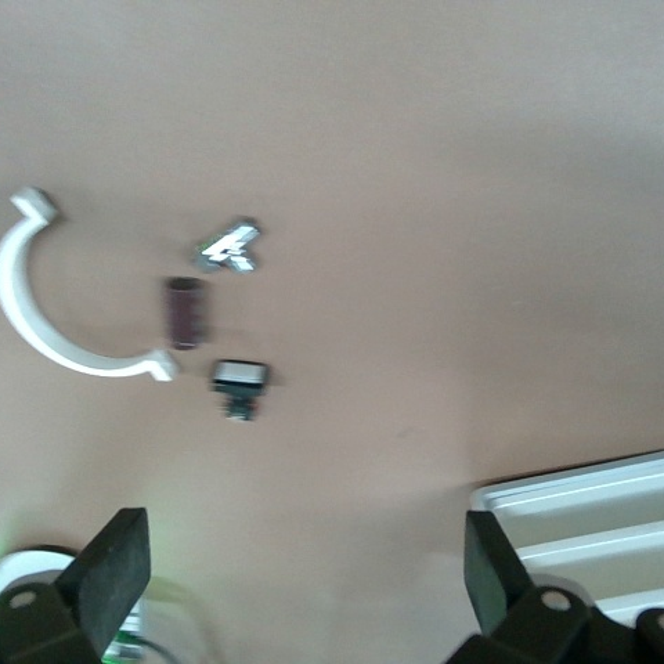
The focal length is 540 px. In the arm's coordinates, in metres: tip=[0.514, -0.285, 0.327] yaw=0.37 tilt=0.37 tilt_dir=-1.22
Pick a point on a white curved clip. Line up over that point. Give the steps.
White curved clip: pixel (24, 314)
Going straight down, the gripper lands at: (330, 241)
Gap right in the picture ~ -0.278 m
Gap up in the picture ~ -0.059 m
Picture right, in the arm's axes = (cos(yaw), sin(yaw)) = (cos(0.37), sin(0.37)) = (0.932, 0.362)
Picture up, in the arm's axes = (-sin(yaw), cos(yaw)) = (-0.362, 0.932)
Move = gap right * picture right + gap up * picture up = -0.278 * (0.932, 0.362) + (-0.059) * (-0.362, 0.932) = (-0.238, -0.156) m
Goal = tip + move = (0.514, -0.285) + (-0.238, -0.156) = (0.276, -0.441) m
Distance to move = sqrt((-0.238)**2 + (-0.156)**2) = 0.285 m
Already lined up (within 0.02 m)? 0.285 >= 0.02, so no
